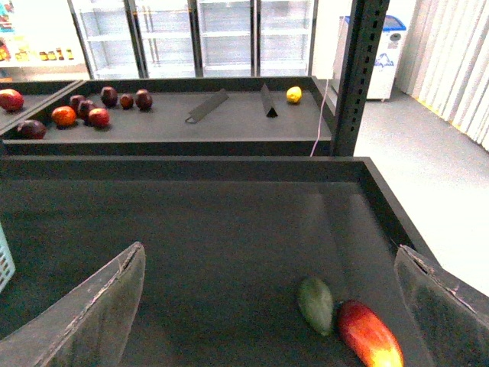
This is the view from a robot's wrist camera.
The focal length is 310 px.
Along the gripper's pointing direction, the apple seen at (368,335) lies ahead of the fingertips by one hundred ninety-one millimetres.
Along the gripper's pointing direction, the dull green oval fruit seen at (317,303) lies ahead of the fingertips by two hundred forty-nine millimetres.
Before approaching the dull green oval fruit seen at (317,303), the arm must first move one hundred seven millimetres to the right and three hundred thirty-two millimetres down.
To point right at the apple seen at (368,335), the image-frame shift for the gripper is down.
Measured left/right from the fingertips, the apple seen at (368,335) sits one hundred sixty-eight millimetres to the right.
